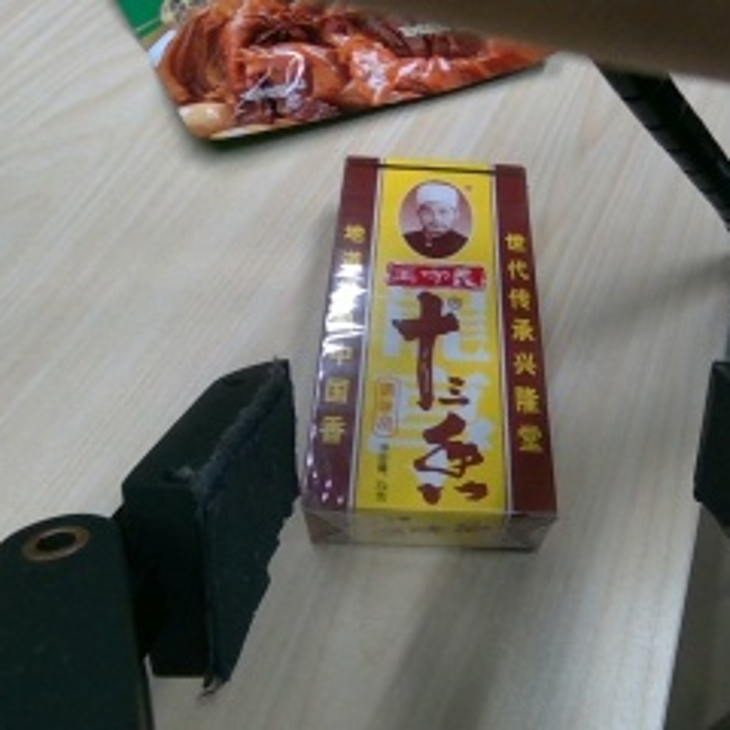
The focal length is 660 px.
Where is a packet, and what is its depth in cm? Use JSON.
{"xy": [269, 65], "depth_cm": 25.5}
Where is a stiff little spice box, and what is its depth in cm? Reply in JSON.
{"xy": [430, 454], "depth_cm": 15.4}
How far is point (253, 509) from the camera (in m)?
0.085
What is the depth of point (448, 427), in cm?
15.8
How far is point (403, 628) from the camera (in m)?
0.156
